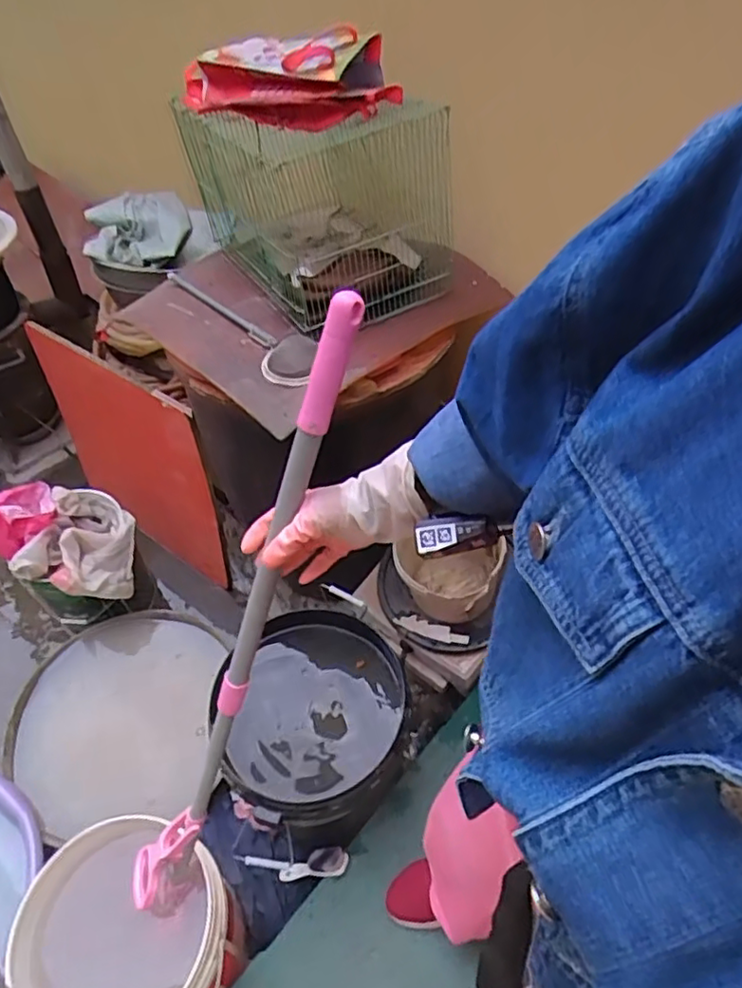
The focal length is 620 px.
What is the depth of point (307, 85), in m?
1.034
